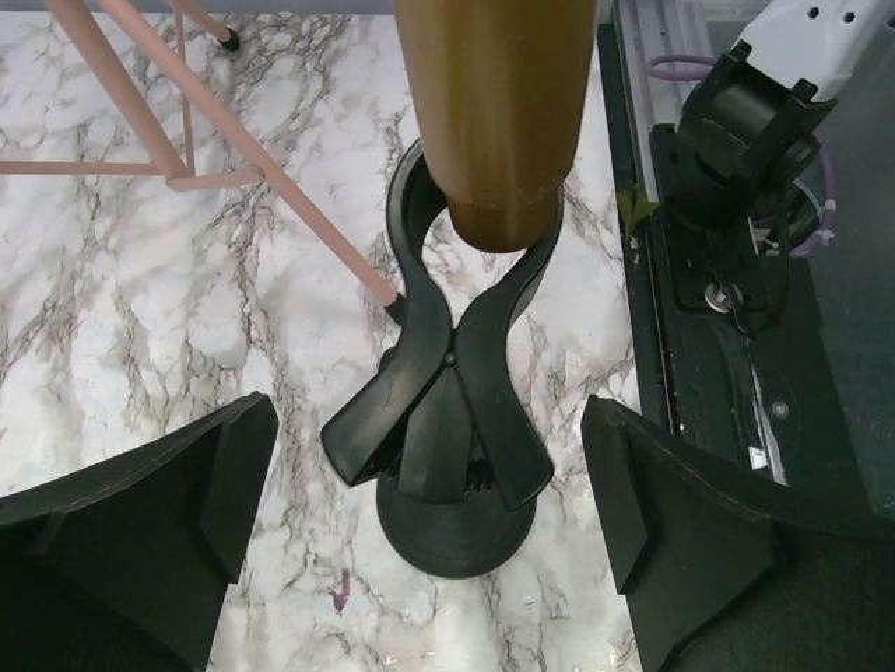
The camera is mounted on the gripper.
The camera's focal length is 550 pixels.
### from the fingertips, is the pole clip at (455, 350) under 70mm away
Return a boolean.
true

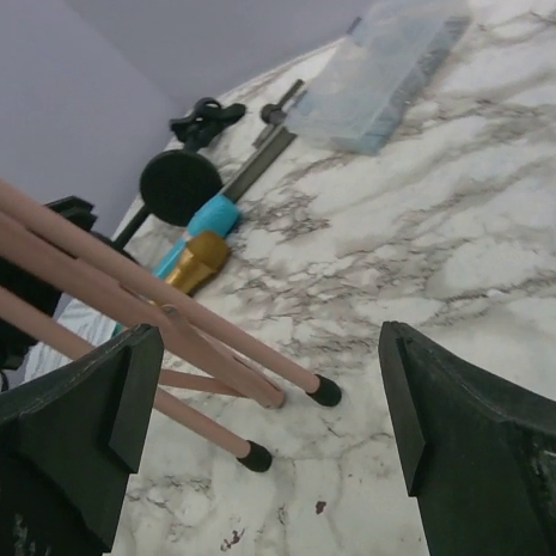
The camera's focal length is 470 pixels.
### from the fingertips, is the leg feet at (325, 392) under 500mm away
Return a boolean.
true

